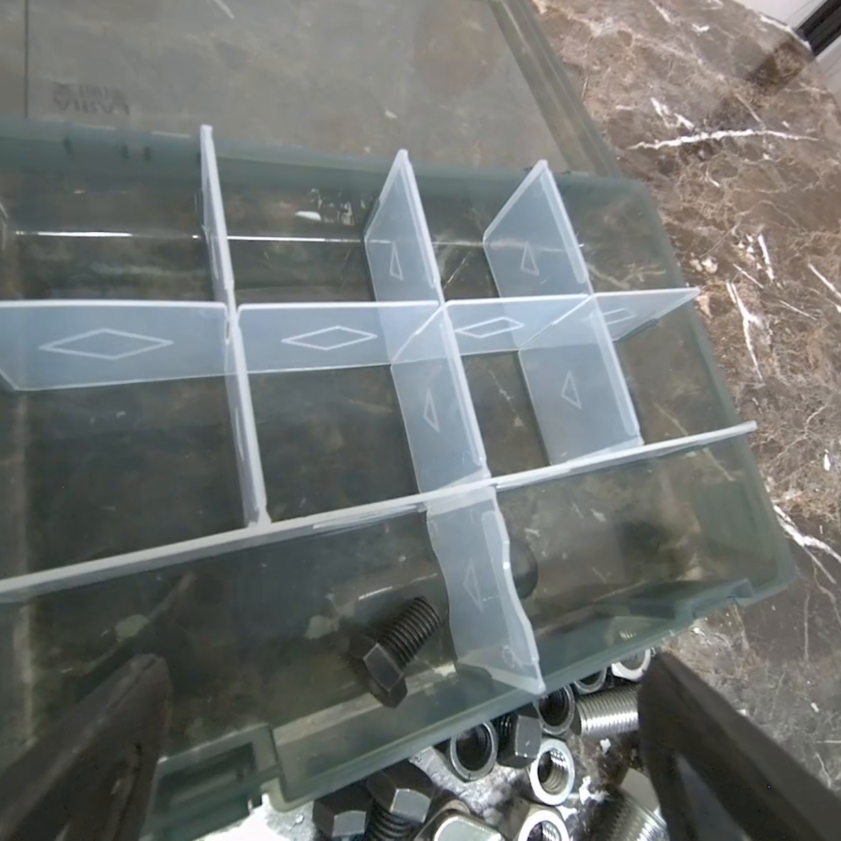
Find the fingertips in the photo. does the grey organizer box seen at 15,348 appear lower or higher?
higher
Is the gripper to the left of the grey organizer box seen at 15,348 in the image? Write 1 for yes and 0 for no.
0
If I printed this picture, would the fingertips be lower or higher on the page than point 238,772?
higher
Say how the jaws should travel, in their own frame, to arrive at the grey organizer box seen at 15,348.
11.1 cm to the left; 4.1 cm up; 7.3 cm forward
